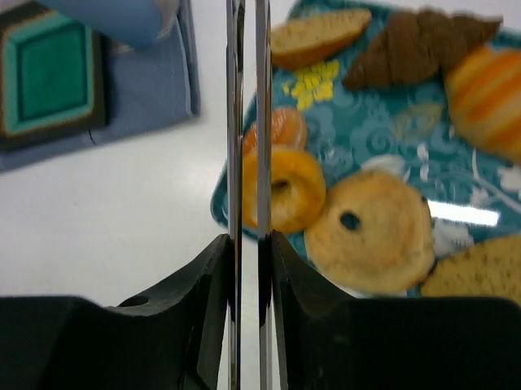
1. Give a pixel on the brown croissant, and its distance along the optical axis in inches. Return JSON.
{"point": [415, 45], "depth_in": 9.9}
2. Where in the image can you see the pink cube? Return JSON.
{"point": null}
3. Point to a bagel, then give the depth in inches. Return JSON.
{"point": [375, 236], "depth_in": 10.4}
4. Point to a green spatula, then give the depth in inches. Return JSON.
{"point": null, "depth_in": null}
